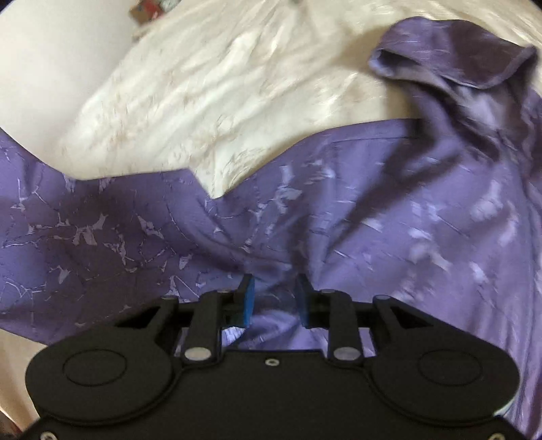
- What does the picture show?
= A purple garment with a pale pattern lies on cream fabric, with a black gripper in front of it.
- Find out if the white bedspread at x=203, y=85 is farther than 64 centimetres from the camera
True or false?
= false
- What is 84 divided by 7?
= 84 divided by 7 is 12.
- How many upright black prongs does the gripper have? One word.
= Two
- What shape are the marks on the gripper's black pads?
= The marks on the black pads are oval.
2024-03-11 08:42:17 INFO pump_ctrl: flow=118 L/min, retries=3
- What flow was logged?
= The logged flow was 118 L/min.
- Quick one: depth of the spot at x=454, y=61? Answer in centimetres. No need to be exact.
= 19
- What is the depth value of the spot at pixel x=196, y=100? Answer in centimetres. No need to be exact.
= 29
